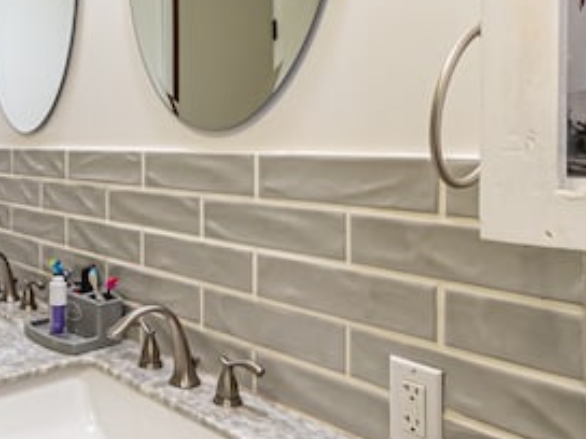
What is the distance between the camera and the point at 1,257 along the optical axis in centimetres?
146

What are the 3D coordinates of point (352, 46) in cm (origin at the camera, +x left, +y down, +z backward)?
(-8, -25, -88)

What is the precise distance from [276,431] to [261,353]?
128mm

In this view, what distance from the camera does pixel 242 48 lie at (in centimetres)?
100

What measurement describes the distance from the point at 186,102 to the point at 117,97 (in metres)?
0.23

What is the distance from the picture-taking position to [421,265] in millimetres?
830

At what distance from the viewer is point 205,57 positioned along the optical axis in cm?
107

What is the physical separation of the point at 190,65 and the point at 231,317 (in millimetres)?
459

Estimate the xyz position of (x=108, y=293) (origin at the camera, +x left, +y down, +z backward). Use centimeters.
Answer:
(38, 15, -120)

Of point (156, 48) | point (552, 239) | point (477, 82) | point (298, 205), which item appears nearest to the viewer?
point (552, 239)

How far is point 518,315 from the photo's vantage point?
2.53ft

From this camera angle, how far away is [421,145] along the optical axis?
834 millimetres

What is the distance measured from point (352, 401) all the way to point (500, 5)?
0.56 metres

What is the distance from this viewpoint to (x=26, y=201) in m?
1.47

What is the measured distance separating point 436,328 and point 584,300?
0.17m

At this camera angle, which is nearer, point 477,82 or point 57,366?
point 477,82

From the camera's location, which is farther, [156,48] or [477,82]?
[156,48]

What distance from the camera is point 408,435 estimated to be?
863 mm

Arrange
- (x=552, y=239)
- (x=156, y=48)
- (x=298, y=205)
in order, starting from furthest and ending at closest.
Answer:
(x=156, y=48) → (x=298, y=205) → (x=552, y=239)

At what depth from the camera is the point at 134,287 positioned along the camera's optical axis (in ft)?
3.93

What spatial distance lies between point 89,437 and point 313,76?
29.2 inches

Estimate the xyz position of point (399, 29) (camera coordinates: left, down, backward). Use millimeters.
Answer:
(-133, -256, -836)
